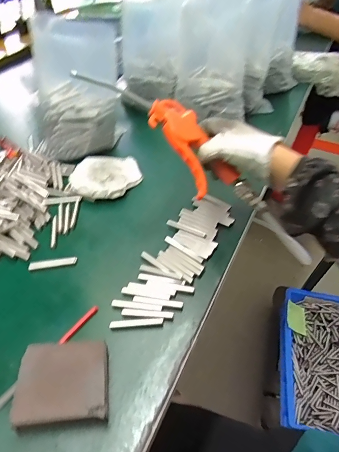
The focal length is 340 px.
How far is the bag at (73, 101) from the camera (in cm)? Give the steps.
Endpoints: (61, 16), (67, 162)
Actual size ≈ 23.7 cm
Size in the image = √((67 − 61)² + (162 − 16)²) = 146 px
Distance = focal length × actual size / size in the image = 340 × 23.7 / 146 = 55.2 cm
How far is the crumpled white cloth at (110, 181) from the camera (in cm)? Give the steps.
Endpoints: (68, 180), (142, 175)
Actual size ≈ 12.0 cm
Size in the image = √((142 − 68)² + (180 − 175)²) = 74 px
Distance = focal length × actual size / size in the image = 340 × 12.0 / 74 = 55.1 cm
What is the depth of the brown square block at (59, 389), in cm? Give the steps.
Endpoints: (15, 384), (108, 384)
Actual size ≈ 8.7 cm
Size in the image = 108 − 15 = 93 px
Distance = focal length × actual size / size in the image = 340 × 8.7 / 93 = 31.8 cm
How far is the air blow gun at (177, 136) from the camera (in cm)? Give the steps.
Endpoints: (72, 70), (203, 198)
Actual size ≈ 22.6 cm
Size in the image = √((203 − 72)² + (198 − 70)²) = 183 px
Distance = focal length × actual size / size in the image = 340 × 22.6 / 183 = 42.0 cm
